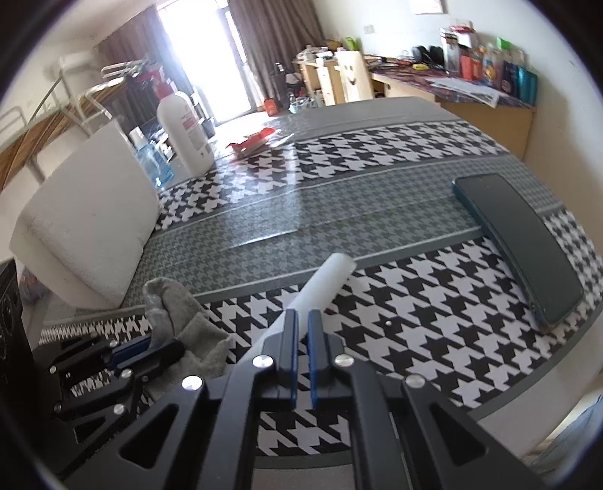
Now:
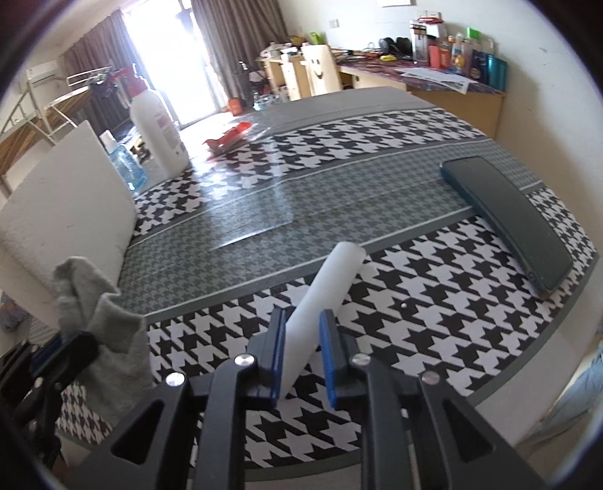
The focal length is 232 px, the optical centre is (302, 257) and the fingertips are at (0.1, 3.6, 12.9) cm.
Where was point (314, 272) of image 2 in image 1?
[306, 281]
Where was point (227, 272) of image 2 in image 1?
[232, 272]
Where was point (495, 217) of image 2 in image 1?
[501, 240]
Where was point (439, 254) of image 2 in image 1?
[435, 275]
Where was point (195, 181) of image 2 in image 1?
[216, 183]
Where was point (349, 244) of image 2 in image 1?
[342, 255]
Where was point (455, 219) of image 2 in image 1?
[460, 240]
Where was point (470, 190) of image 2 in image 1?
[480, 209]
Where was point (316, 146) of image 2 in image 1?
[333, 156]
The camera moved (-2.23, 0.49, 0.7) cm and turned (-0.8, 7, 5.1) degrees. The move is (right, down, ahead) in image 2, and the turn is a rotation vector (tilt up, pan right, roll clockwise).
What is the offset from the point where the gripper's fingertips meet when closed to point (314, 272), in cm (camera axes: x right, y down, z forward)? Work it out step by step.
Same point in image 1: (306, 281)
Lens distortion: small
With the camera's turn undone = (306, 281) rotated by (0.8, -7, -5.1) degrees = (280, 279)
Shift in x = 280 - 314 = -34 px
Pixels from centre = 280 - 302 = -22 px
Depth = (focal length × move right - pixels from centre × move ahead) / shift = (232 × (-2.23) - (-22) × 0.7) / (-34) = (-517.36 - (-15.4)) / (-34) = -501.96 / (-34) = 14.8 cm
Right of the camera = (x - centre x) × depth / focal length = (314 - 302) × 14.8 / 232 = 0.8 cm
Down from the camera = (y - centre y) × depth / focal length = (272 - 257) × 14.8 / 232 = 1.0 cm
From the fingertips = (right, down, depth) - fingertips = (0.8, 1.0, 14.8) - (0.1, 3.6, 12.9) = (0.7, -2.6, 1.9) cm
Is that point where the fingertips would close? no
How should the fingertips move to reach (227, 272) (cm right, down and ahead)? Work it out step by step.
Same point in image 1: (232, 272)
Lens distortion: small
With the camera's turn undone = (232, 272) rotated by (0.8, -7, -5.1) degrees = (201, 277)
Shift in x = 201 - 227 = -26 px
Pixels from centre = 201 - 302 = -101 px
Depth = (focal length × move right - pixels from centre × move ahead) / shift = (232 × (-2.23) - (-101) × 0.7) / (-26) = (-517.36 - (-70.7)) / (-26) = -446.66 / (-26) = 17.2 cm
Right of the camera ≈ -5.7 cm
Down from the camera ≈ 1.2 cm
From the fingertips = (right, down, depth) - fingertips = (-5.7, 1.2, 17.2) - (0.1, 3.6, 12.9) = (-5.8, -2.4, 4.3) cm
Is that point where the fingertips would close? no
